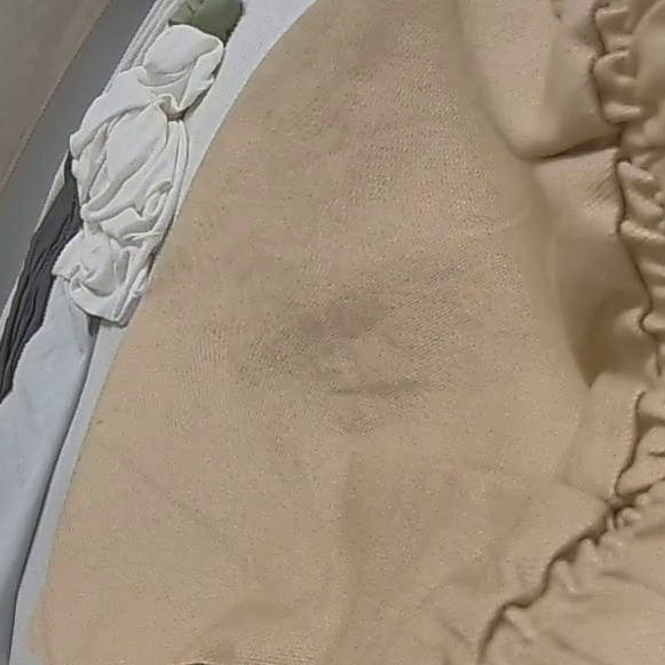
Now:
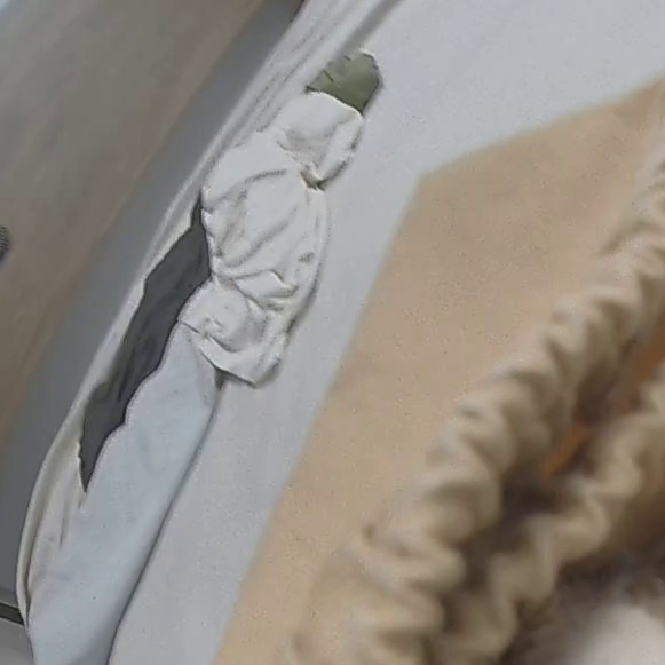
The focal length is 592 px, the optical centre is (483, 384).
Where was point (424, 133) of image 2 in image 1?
[272, 47]
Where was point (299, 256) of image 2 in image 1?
[155, 187]
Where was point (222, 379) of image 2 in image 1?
[94, 325]
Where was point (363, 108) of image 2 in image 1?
[226, 36]
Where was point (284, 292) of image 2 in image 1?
[142, 226]
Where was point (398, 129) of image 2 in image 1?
[253, 49]
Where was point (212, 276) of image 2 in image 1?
[81, 223]
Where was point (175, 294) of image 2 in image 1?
[52, 248]
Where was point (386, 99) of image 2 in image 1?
[246, 23]
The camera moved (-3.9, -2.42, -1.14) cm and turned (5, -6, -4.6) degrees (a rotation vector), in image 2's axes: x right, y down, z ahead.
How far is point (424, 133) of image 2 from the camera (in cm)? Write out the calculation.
Same point in image 1: (272, 47)
Lens distortion: too large to triangulate
Depth ~ 35.4 cm
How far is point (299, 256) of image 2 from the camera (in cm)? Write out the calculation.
Same point in image 1: (155, 187)
Lens distortion: too large to triangulate
Depth ~ 37.9 cm
